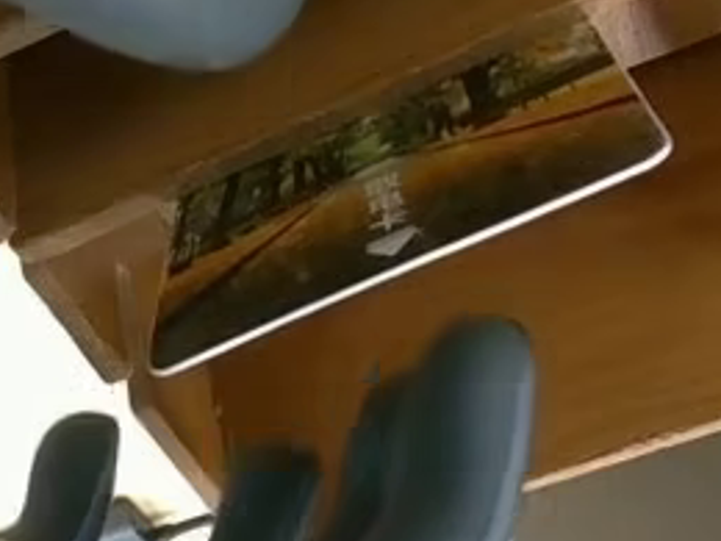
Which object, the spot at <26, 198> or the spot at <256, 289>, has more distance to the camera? spot at <26, 198>
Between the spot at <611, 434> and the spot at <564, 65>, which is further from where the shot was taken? spot at <611, 434>
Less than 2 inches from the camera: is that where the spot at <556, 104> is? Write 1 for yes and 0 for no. 0
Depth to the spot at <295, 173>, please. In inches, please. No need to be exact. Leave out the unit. 5
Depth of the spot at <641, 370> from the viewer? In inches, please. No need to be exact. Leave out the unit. 6
